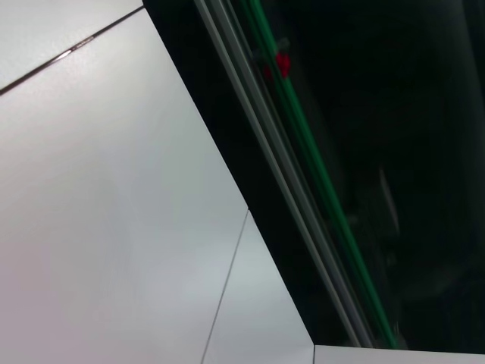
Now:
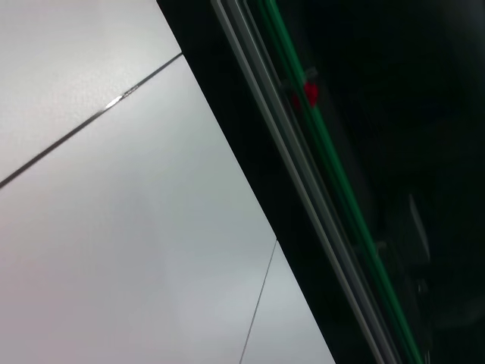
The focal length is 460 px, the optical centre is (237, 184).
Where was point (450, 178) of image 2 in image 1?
[420, 152]
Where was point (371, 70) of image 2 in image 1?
[344, 42]
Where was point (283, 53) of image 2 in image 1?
[254, 22]
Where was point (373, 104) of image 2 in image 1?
[346, 77]
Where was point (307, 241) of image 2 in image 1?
[279, 216]
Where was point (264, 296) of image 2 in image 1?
[235, 267]
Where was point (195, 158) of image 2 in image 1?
[159, 120]
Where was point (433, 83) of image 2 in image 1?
[404, 56]
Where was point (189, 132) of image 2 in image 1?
[153, 92]
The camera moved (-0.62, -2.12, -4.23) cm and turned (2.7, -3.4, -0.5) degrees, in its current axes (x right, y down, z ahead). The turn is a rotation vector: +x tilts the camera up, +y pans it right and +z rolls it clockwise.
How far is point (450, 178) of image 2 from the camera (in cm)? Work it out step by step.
Same point in image 1: (420, 152)
Lens distortion: small
Corrected for the turn = (420, 152) rotated by (-2.7, 3.4, 0.5) degrees = (452, 175)
Disparity in y = 175 − 178 = -3 px, too small to triangulate
Estimated depth ≈ 284.6 cm
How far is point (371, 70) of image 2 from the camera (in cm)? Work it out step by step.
Same point in image 1: (344, 42)
Lens distortion: small
Corrected for the turn = (344, 42) rotated by (-2.7, 3.4, 0.5) degrees = (373, 64)
Disparity in y = 64 − 70 = -6 px, too small to triangulate
Estimated depth ≈ 268.3 cm
